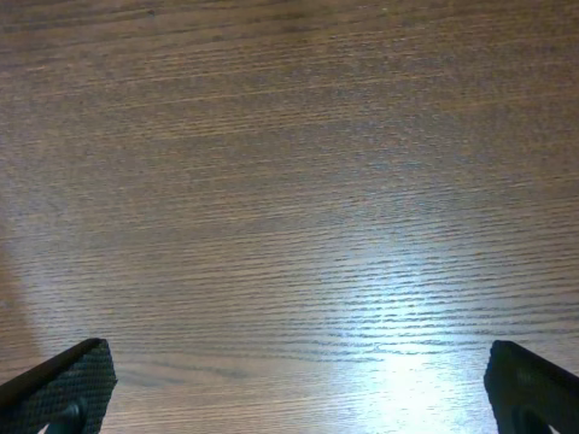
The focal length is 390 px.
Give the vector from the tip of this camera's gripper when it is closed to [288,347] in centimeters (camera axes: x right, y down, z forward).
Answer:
(-0.2, 3.7, 11.9)

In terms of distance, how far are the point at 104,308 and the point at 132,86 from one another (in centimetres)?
11.3

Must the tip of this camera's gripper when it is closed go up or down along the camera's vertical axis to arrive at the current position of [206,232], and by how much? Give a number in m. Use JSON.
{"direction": "up", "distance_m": 0.027}

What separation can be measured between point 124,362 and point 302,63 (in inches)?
7.14

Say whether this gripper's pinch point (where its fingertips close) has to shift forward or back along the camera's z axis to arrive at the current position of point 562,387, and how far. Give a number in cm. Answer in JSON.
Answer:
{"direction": "back", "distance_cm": 2.6}

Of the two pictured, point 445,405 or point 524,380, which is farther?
point 445,405

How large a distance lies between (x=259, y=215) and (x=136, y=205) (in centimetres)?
5.8

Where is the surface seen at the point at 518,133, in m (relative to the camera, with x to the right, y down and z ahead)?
(0.103, -0.038, 0.174)

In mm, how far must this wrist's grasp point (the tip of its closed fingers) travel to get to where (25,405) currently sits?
54

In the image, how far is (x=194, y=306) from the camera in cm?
20.4

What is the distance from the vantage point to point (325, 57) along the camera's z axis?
0.162 metres

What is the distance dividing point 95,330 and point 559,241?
0.244 metres

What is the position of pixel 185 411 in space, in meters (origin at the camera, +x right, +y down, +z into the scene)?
(-0.061, 0.114, 0.229)

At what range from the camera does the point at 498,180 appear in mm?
182

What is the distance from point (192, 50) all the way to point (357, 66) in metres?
0.069

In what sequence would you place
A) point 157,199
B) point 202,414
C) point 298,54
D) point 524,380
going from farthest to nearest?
point 202,414
point 157,199
point 298,54
point 524,380

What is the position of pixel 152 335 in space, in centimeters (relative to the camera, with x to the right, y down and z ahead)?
(-7.3, 6.4, 21.0)

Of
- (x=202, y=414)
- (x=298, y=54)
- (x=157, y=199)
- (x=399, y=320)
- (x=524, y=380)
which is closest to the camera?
(x=524, y=380)

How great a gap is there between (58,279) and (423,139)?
0.190 meters

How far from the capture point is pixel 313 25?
0.158 m

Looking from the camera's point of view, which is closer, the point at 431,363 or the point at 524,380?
the point at 524,380

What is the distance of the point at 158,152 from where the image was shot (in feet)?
0.575

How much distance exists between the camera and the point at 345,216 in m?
0.187

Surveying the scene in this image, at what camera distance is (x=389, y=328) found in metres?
0.210

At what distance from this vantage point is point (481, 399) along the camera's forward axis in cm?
22.9

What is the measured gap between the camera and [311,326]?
209mm

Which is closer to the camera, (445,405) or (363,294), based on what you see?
(363,294)
